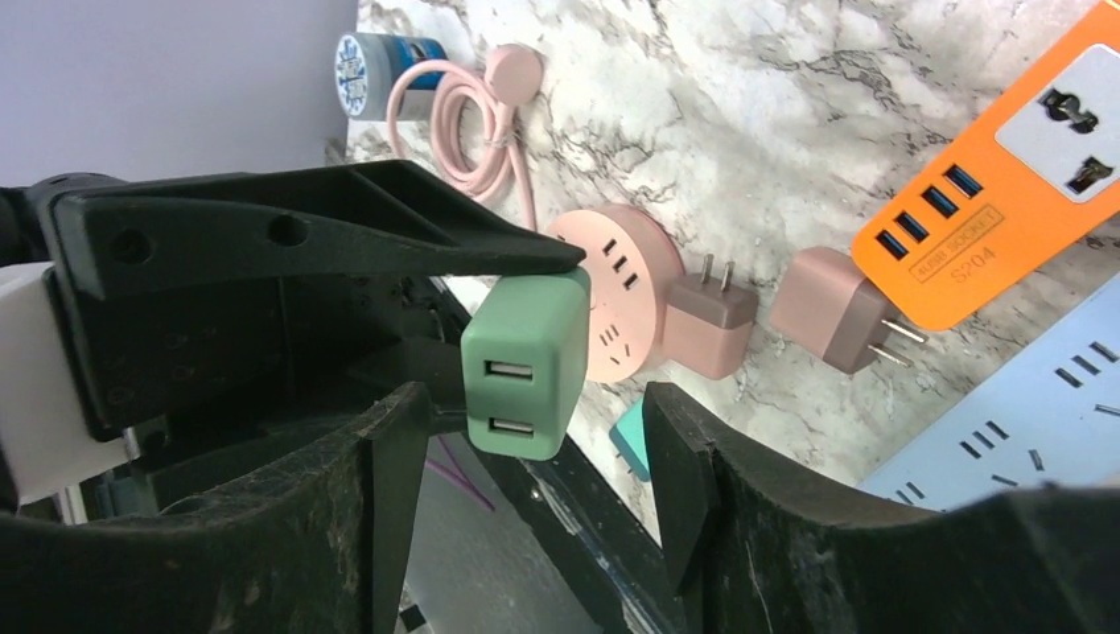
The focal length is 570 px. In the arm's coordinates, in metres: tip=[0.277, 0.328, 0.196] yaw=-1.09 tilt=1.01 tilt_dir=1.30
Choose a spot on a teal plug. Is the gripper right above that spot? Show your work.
Teal plug: at (523, 344)
Spot straight below the gripper: (815, 301)
Offset right in the image ≈ 0.001 m
Offset up in the image ≈ 0.014 m (measured in the arm's xy plane; from this camera angle, the point appears below the landing spot)
Image right, in the arm's axes = (cos(yaw), sin(yaw)) = (cos(-1.09), sin(-1.09)) = (0.462, -0.887)
Image up, in the arm's axes = (-sin(yaw), cos(yaw)) = (0.887, 0.462)
Move = offset right × image right + offset up × image up = 0.001 × (0.462, -0.887) + 0.014 × (0.887, 0.462) = (0.013, 0.006) m
New position = tip + move = (0.277, 0.328) + (0.013, 0.006) = (0.290, 0.334) m
Length of the move = √(0.013² + 0.006²) = 0.014 m
Lined up (within 0.02 m)? 0.014 < 0.02, so yes
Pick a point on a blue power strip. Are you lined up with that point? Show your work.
Blue power strip: at (1028, 435)
Spot straight below the gripper: (815, 301)
Offset right in the image ≈ 0.081 m
Offset up in the image ≈ -0.034 m
Image right, in the arm's axes = (cos(yaw), sin(yaw)) = (cos(-1.09), sin(-1.09)) = (0.462, -0.887)
Image up, in the arm's axes = (-sin(yaw), cos(yaw)) = (0.887, 0.462)
Move = offset right × image right + offset up × image up = 0.081 × (0.462, -0.887) + (-0.034) × (0.887, 0.462) = (0.007, -0.088) m
New position = tip + move = (0.277, 0.328) + (0.007, -0.088) = (0.284, 0.240) m
Length of the move = √(0.007² + (-0.088)²) = 0.088 m
Lined up (within 0.02 m)? 0.088 ≥ 0.02, so no
